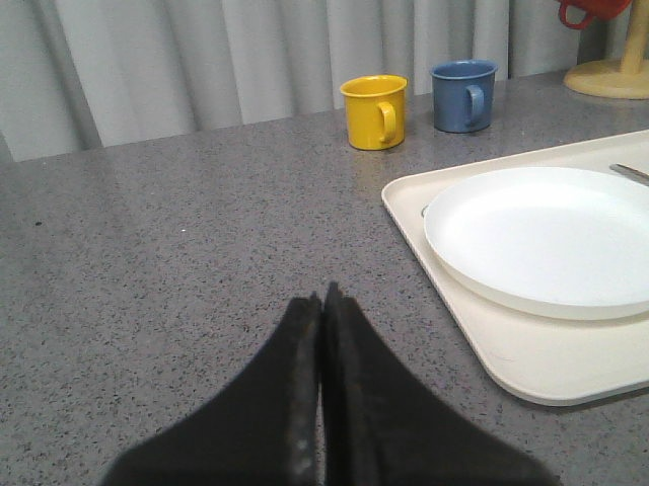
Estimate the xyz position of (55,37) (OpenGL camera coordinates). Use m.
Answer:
(-0.353, 0.239, -0.656)

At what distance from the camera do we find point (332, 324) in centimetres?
10.9

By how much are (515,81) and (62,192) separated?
63.7cm

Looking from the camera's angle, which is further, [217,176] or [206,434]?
[217,176]

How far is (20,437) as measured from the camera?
0.930 ft

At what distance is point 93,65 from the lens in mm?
657

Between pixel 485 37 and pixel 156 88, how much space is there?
18.55 inches

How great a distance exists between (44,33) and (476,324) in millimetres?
645

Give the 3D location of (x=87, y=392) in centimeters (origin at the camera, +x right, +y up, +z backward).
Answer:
(-14.6, -10.5, -30.7)

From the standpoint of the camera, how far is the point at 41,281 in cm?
42.2

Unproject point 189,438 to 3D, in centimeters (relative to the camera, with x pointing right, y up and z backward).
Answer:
(-1.7, -2.7, -6.3)

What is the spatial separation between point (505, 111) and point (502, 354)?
43.4 centimetres

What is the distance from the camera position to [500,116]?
2.058 ft

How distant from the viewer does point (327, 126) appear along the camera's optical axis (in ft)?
2.234

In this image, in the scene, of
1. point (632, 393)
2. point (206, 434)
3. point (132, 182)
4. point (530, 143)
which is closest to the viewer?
point (206, 434)

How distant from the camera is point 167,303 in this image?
0.374 metres

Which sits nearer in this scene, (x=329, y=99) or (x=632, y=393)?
(x=632, y=393)

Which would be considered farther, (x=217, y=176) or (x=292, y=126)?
(x=292, y=126)

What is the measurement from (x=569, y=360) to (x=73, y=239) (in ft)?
1.418

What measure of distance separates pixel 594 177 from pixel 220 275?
321 millimetres

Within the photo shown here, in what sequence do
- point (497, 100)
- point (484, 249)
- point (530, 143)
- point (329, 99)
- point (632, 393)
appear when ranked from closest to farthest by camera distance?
1. point (632, 393)
2. point (484, 249)
3. point (530, 143)
4. point (497, 100)
5. point (329, 99)

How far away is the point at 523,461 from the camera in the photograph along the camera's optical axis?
61mm

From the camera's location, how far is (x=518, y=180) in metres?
0.444
